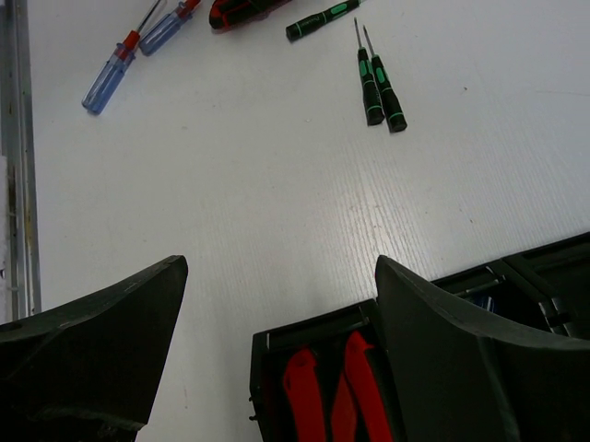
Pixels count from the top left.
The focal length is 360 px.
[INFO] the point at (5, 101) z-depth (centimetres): 48.9
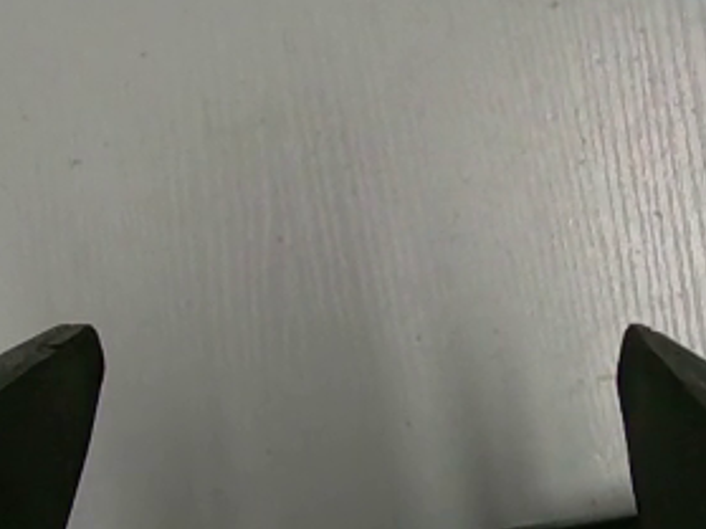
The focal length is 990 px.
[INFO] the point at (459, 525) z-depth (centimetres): 29.3
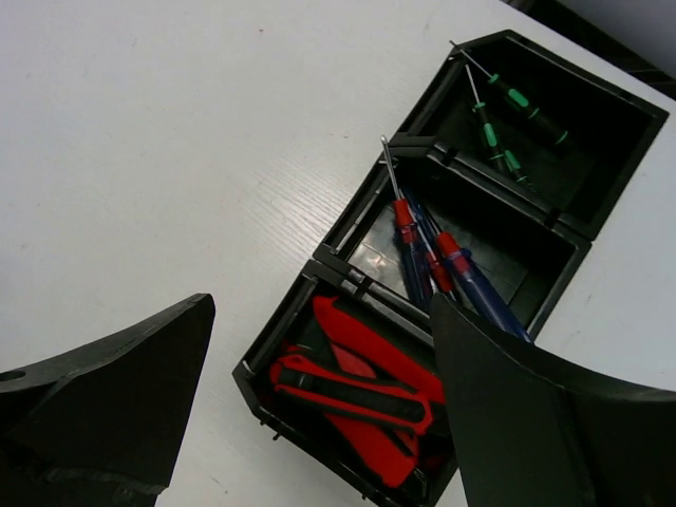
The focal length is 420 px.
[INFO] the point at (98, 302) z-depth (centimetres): 39.9
